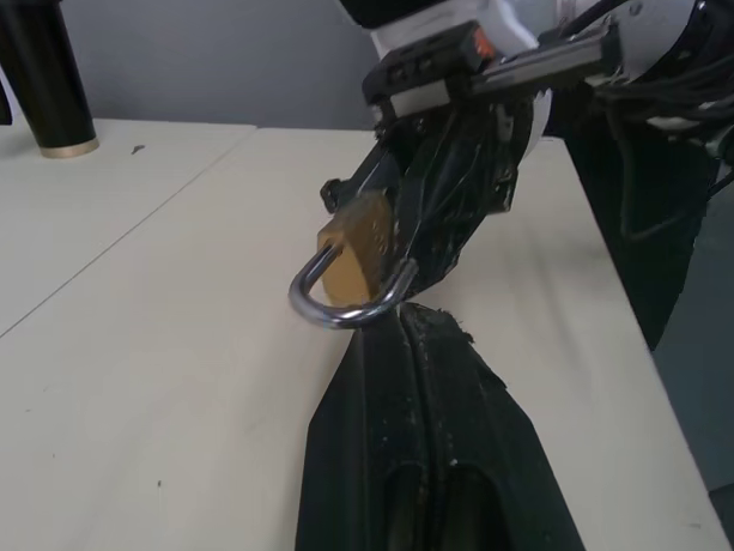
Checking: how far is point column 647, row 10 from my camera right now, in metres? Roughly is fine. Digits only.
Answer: 0.23
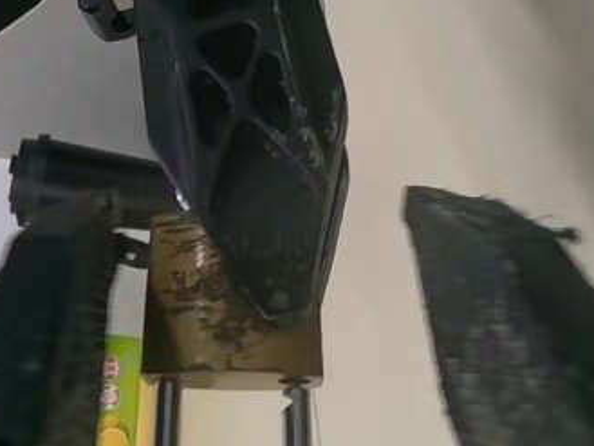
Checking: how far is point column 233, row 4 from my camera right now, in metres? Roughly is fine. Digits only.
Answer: 0.11
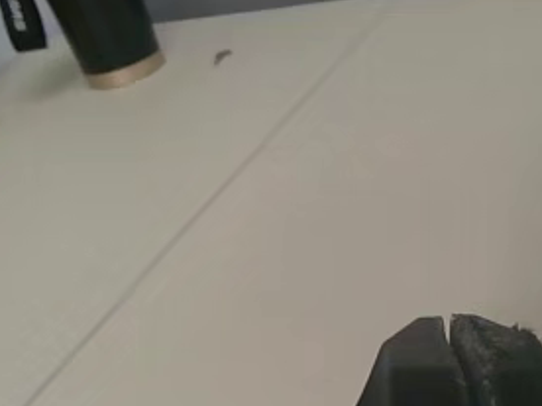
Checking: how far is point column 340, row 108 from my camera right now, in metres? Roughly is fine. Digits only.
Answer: 0.46
